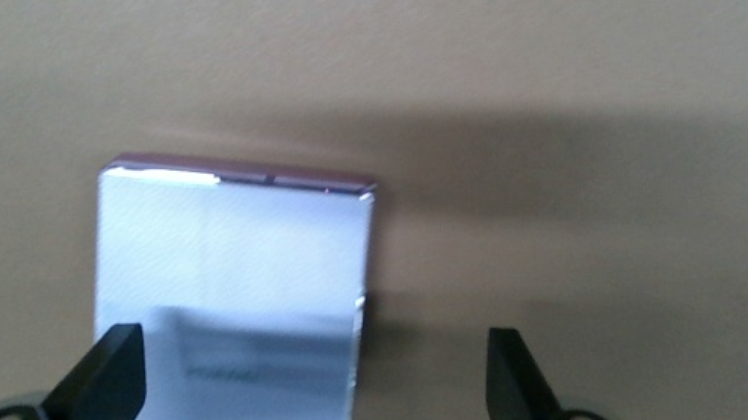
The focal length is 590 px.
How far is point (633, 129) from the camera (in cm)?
16.5
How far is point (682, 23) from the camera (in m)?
0.160
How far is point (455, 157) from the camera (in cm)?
16.9
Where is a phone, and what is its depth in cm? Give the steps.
Position in the image: (233, 259)
Opposite edges: (96, 298), (359, 323)
Apparent span = sqrt((359 - 96)**2 + (323 - 298)**2) = 264 px
Real span ~ 7.4 cm
Depth = focal length * real span / apparent span = 590 * 7.4 / 264 = 16.5 cm
